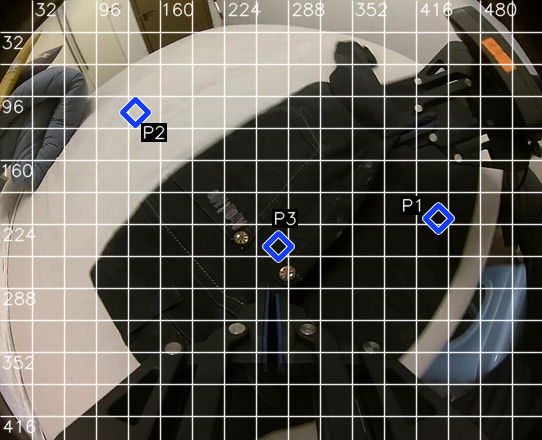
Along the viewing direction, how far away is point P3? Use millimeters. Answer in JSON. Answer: {"result_mm": 133}
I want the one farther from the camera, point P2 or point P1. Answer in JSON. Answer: {"result": "point P2"}
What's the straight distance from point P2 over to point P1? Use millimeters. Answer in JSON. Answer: {"result_mm": 566}
